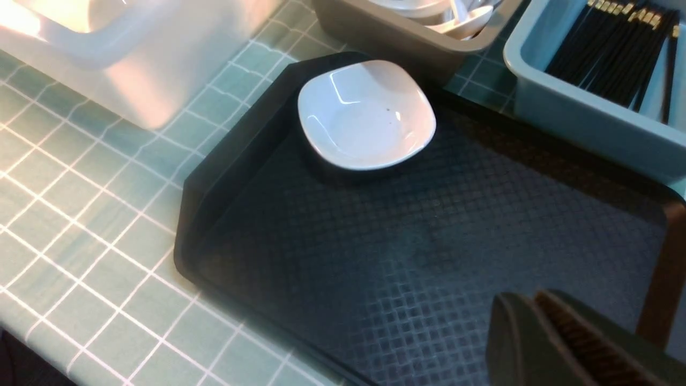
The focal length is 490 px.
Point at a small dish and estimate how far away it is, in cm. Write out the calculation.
Position in the image: (367, 118)
Endpoints: (306, 137), (425, 97)
Span in pixels = √((425 − 306)² + (137 − 97)²) = 126 px
Real span ≈ 12.6 cm
Depth = focal length × real span ÷ span in pixels = 490 × 12.6 ÷ 126 = 49.0 cm
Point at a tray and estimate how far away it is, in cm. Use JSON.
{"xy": [365, 260], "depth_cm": 43.3}
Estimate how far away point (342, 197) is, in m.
0.464
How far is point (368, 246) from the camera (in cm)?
44.0
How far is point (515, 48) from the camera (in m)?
0.436
